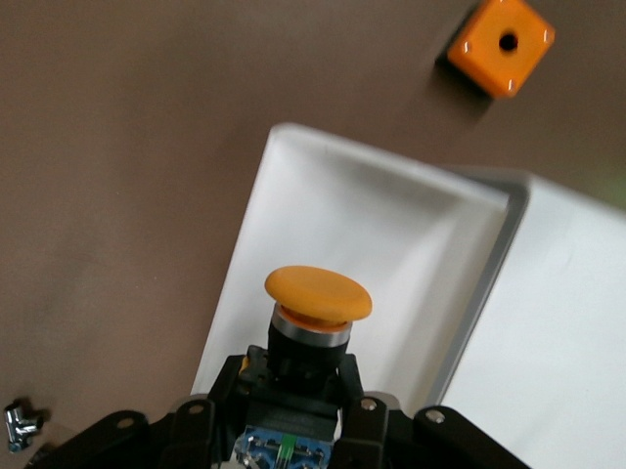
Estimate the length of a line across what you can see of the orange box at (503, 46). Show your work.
Physical size: about 8.4 cm
Opposite edges: (467, 20), (534, 68)
Size in pixels = sqrt((534 - 467)^2 + (68 - 20)^2) = 82 px
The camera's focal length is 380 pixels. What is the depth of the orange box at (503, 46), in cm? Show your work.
Distance = focal length * physical size / size in pixels = 380 * 8.4 / 82 = 38.9 cm
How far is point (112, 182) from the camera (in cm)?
42.1
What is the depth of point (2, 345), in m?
0.45
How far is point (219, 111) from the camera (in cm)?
41.7
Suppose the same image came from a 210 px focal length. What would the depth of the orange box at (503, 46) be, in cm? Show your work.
Distance = focal length * physical size / size in pixels = 210 * 8.4 / 82 = 21.5 cm
